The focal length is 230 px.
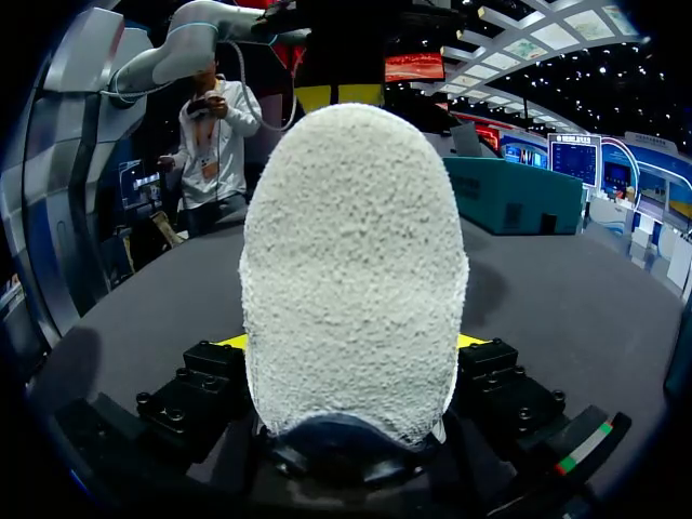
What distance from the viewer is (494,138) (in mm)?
5047

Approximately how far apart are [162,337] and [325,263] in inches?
7.59

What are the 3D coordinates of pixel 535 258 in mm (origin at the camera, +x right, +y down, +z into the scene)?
(283, 14, 261)

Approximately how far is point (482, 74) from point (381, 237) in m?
6.88

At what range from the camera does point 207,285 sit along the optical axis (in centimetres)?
22.7

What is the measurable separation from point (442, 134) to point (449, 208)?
9.283 ft

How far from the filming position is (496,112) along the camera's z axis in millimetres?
4772

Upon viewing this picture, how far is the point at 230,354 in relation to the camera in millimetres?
69

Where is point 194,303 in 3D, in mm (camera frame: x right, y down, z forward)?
(-159, 55, 193)

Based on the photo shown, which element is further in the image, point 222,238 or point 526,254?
point 222,238

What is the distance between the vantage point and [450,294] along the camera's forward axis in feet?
0.18

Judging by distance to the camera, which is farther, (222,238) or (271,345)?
(222,238)

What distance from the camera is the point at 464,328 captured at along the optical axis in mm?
156

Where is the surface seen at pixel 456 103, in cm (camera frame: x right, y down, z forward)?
(293.3, -396.3, 477.0)

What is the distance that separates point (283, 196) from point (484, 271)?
0.26m

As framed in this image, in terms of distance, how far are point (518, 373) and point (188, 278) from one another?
0.33 meters

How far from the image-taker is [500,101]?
4.53 meters

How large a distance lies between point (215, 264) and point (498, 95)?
25.008ft

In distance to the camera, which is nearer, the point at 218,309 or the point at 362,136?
the point at 362,136

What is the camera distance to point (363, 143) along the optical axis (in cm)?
5.0

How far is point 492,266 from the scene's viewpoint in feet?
0.82

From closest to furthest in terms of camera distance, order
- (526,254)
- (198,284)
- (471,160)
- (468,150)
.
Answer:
1. (198,284)
2. (526,254)
3. (471,160)
4. (468,150)

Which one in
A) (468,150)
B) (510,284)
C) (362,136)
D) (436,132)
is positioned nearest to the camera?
(362,136)
